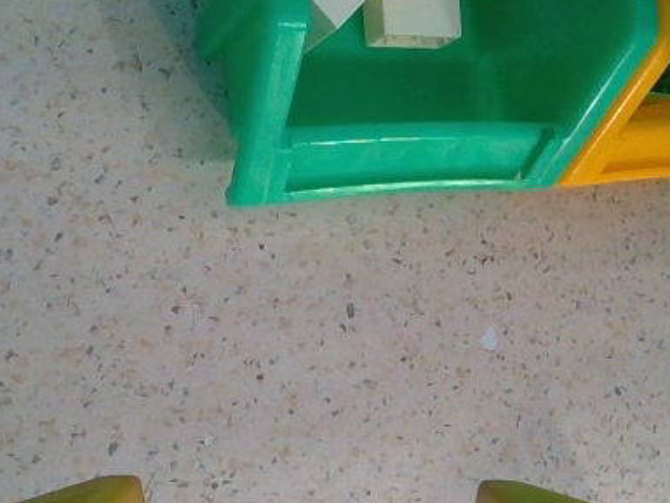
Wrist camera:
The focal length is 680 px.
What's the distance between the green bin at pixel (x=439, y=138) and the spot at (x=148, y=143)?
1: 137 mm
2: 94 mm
2
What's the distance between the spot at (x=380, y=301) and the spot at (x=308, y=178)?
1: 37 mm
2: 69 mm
2
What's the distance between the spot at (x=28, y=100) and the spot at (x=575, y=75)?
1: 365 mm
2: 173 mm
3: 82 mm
2
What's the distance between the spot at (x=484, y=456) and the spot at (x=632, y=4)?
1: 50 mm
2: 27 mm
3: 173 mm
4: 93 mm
3
